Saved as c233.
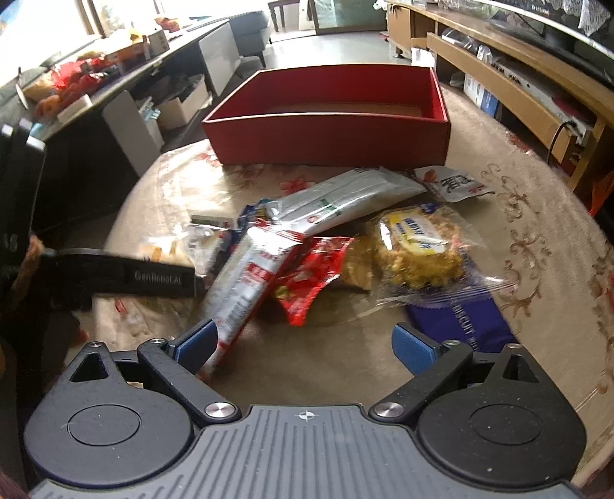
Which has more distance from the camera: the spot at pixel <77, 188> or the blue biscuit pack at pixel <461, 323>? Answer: the spot at pixel <77, 188>
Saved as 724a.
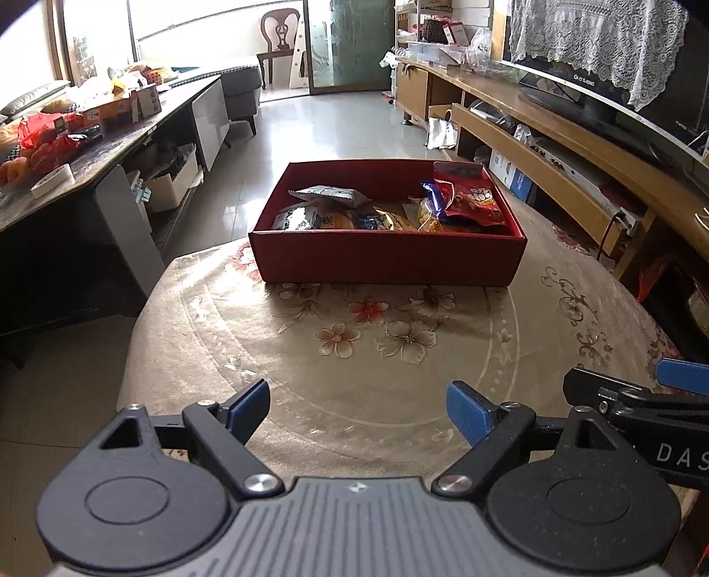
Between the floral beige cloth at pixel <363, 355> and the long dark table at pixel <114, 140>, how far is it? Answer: 71.6 cm
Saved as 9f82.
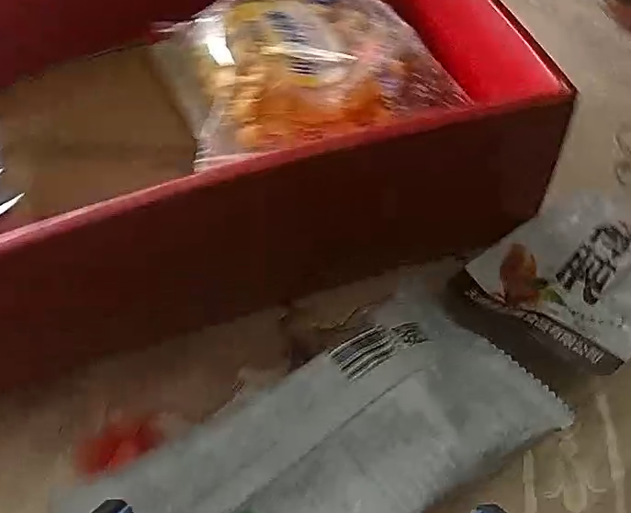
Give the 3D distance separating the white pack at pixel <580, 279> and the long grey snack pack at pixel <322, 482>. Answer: 11.0 cm
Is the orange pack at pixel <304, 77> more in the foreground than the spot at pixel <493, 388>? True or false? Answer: false
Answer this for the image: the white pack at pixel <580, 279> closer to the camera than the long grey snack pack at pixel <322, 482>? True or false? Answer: false
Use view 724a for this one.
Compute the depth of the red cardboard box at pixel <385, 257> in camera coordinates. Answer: 31.4 cm
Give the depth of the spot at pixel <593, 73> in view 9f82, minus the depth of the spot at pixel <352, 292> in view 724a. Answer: -4.8 cm
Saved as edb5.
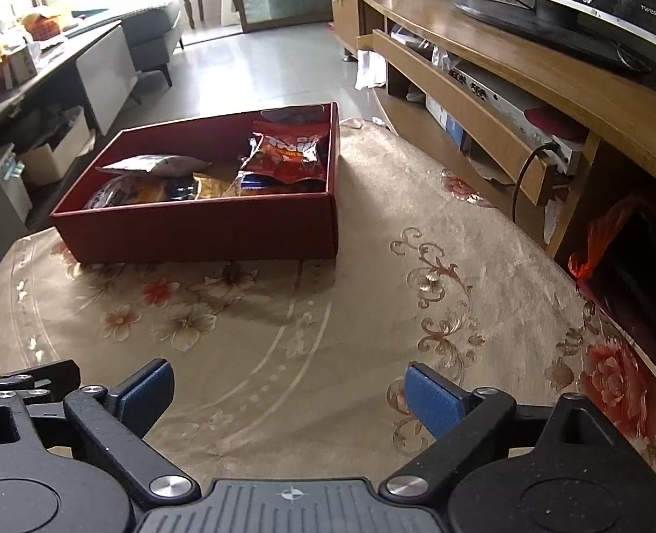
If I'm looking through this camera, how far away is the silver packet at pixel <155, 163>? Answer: 36.5 cm
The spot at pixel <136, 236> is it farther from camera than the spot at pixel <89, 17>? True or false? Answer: false
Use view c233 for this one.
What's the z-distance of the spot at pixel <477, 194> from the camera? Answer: 23.2 cm
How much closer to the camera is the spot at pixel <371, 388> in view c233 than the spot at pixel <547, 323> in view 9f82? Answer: 3.3 cm
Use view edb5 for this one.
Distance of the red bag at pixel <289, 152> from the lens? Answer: 34.5 cm
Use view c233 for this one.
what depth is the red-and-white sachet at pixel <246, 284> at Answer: 20.2 cm
